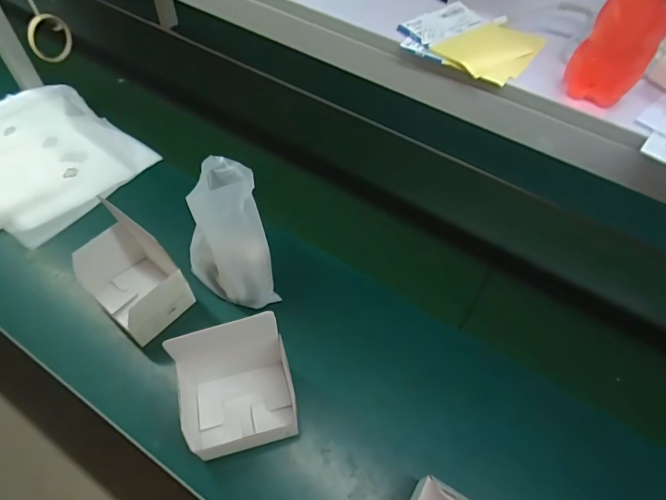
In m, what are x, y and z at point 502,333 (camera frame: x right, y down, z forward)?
(0.301, 0.148, 0.759)

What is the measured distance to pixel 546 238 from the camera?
35.17 inches

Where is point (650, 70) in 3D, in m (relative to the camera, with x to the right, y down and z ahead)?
(0.314, -0.177, 0.424)

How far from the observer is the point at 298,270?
31.76 inches

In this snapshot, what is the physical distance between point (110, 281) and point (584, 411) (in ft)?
2.972

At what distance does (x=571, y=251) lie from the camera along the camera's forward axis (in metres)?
0.861

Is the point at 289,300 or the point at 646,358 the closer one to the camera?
the point at 289,300

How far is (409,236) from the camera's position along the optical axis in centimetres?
106.7

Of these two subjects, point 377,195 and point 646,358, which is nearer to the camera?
point 646,358

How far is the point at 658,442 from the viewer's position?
2.898 ft

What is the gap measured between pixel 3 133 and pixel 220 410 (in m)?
0.737

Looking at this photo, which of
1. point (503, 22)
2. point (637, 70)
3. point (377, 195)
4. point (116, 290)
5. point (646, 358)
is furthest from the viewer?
point (377, 195)

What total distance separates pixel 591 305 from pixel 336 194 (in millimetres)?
634

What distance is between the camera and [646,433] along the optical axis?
896 mm

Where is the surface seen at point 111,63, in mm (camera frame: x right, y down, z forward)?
(-576, -482, 1111)

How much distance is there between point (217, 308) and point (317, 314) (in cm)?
18.0

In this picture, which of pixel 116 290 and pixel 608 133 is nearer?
pixel 608 133

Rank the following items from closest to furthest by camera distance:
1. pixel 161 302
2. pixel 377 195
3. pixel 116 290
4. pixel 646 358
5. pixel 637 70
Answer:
pixel 637 70
pixel 161 302
pixel 116 290
pixel 646 358
pixel 377 195

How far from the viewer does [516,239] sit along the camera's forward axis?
3.174 ft

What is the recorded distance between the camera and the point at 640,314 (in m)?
0.805

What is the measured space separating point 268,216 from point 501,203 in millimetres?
600

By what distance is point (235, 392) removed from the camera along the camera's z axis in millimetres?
669

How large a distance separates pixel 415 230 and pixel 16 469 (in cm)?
129.8
